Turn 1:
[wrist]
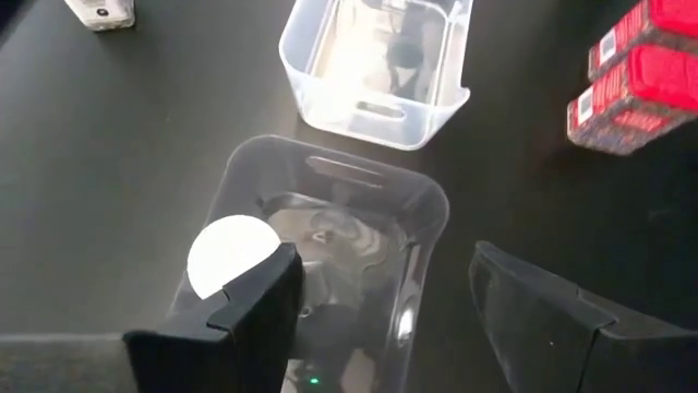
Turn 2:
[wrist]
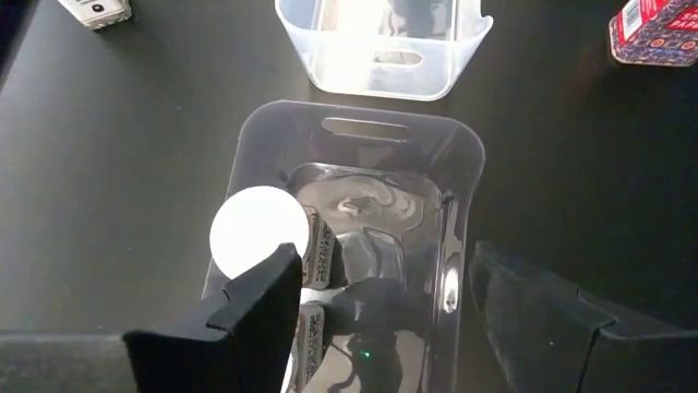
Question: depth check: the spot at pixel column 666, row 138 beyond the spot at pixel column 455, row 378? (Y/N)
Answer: Y

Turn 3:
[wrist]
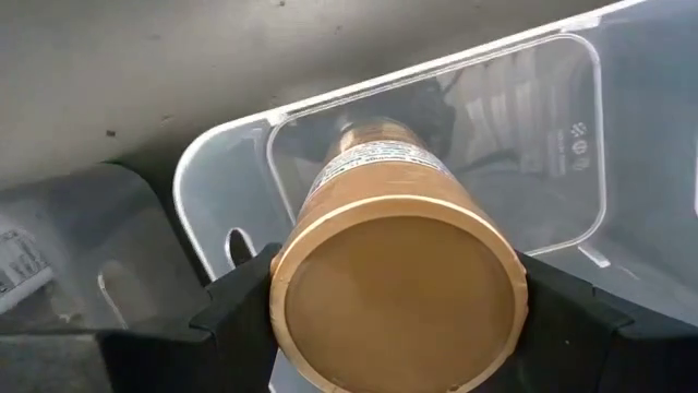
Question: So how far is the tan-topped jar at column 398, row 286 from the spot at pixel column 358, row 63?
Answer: The distance is about 13.0 cm.

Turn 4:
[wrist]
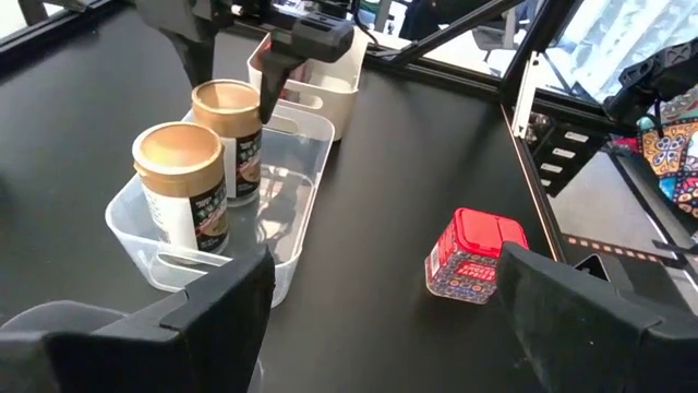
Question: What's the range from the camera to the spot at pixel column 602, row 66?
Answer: Close to 325.9 cm.

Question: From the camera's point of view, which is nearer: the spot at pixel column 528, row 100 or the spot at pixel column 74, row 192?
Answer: the spot at pixel column 74, row 192

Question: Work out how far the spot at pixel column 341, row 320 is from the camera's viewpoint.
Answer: 31.5 cm from the camera.

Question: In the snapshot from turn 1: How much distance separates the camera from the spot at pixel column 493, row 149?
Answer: 34.6 cm, roughly.

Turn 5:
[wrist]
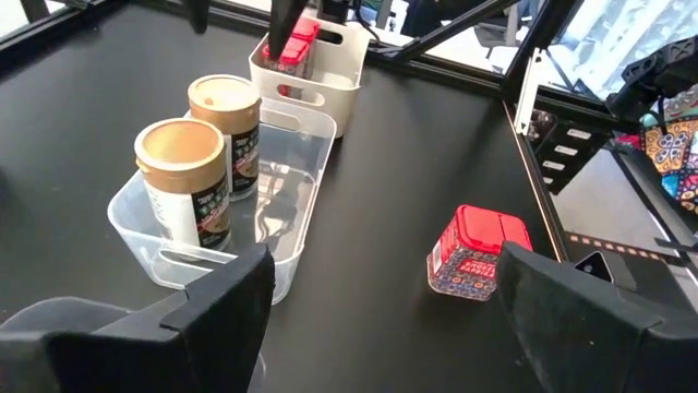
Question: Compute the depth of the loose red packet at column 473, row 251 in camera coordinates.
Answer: 30.0 cm.

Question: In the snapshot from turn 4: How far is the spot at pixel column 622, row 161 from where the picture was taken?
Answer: Approximately 268.9 cm.

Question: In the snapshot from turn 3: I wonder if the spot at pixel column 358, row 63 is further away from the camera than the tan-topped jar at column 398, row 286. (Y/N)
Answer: Y

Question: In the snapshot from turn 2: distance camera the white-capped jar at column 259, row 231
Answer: It's roughly 16.2 cm from the lens.

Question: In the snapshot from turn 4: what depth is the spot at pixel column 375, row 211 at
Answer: Depth: 42.0 cm.

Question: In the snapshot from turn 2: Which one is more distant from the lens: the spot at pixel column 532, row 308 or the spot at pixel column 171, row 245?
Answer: The spot at pixel column 171, row 245, I'd say.

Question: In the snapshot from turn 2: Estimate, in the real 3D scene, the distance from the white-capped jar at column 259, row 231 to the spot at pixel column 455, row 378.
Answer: Straight line: 18.4 cm.

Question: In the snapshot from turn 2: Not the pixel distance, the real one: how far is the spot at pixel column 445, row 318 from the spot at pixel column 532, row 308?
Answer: roughly 19.8 cm

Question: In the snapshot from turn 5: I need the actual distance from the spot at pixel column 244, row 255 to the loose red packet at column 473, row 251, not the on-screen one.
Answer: Around 24.7 cm, point to point.

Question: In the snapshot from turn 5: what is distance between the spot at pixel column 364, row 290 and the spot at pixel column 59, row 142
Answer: About 36.9 cm apart.

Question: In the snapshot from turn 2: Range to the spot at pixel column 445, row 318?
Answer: Its depth is about 25.9 cm.

